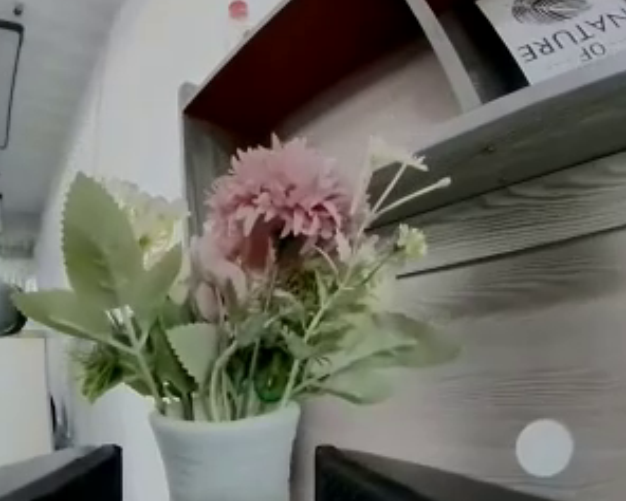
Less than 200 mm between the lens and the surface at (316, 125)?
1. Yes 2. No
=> 2
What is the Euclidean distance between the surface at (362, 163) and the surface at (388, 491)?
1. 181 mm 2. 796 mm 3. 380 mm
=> 3
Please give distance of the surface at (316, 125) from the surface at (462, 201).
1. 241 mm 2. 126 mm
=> 1
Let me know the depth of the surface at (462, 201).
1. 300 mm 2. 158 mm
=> 1
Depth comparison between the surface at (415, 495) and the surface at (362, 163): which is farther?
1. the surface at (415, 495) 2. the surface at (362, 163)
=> 2
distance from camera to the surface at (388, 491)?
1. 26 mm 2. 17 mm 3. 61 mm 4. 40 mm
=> 3
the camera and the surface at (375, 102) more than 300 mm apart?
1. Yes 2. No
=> 1
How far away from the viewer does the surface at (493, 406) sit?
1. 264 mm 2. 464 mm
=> 1
